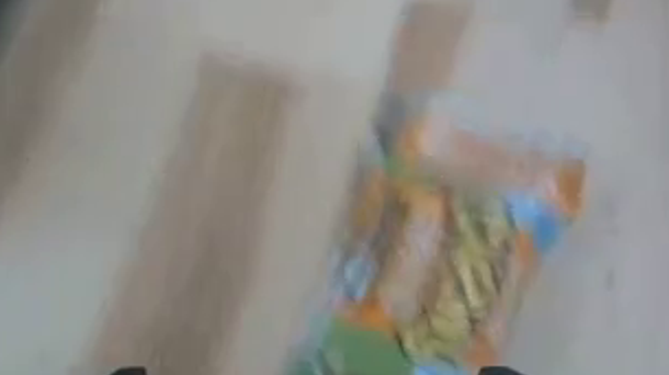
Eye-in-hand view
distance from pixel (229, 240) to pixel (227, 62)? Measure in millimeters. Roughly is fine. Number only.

46

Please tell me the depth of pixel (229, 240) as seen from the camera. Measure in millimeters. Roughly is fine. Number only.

154

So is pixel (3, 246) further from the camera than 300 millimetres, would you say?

No.

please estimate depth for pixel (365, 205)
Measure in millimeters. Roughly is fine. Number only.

151

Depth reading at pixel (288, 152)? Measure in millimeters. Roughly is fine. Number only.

163

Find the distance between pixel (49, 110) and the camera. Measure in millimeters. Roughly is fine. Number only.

171

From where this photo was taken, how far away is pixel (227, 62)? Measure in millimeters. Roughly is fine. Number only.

175

